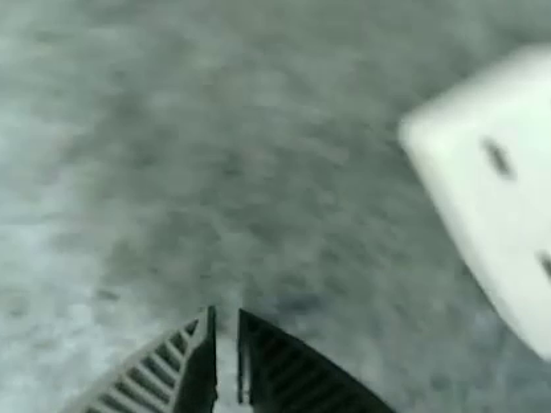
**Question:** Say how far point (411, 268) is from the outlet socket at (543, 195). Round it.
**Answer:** ~3 centimetres

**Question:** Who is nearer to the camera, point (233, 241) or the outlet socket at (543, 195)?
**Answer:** the outlet socket at (543, 195)

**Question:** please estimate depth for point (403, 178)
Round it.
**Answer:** ~11 centimetres

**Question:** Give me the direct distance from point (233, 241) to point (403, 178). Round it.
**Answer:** ~4 centimetres

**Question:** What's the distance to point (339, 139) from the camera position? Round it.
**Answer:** ~11 centimetres

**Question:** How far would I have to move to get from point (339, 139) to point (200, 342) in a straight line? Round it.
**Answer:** ~5 centimetres

